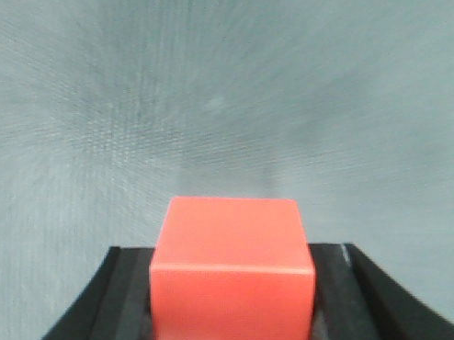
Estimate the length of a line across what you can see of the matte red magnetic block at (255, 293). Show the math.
True size ~ 3.4 cm
Edges: (151, 293), (313, 293)
Size in the image = 313 - 151 = 162 px
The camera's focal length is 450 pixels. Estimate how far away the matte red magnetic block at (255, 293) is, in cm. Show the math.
Depth = focal length * true size / size in the image = 450 * 3.4 / 162 = 9.4 cm
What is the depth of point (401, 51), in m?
0.169
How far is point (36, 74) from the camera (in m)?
0.176
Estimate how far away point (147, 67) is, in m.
0.174
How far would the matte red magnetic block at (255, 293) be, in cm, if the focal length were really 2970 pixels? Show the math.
Depth = focal length * true size / size in the image = 2970 * 3.4 / 162 = 62.3 cm
